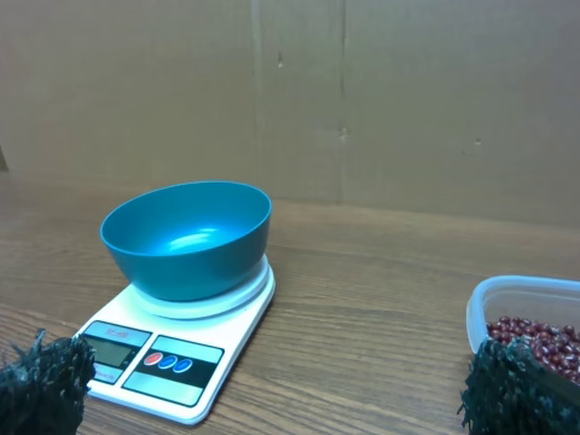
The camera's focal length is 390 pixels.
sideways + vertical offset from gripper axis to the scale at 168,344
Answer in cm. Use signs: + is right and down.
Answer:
(-10.2, 17.1)
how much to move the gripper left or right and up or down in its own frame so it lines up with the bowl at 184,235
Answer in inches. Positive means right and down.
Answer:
(-4.7, 5.6)
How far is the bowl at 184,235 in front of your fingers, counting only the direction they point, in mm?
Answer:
339
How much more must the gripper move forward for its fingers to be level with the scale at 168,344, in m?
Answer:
0.189
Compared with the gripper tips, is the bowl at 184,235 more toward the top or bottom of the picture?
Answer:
top
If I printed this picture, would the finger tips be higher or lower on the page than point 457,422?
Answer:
higher
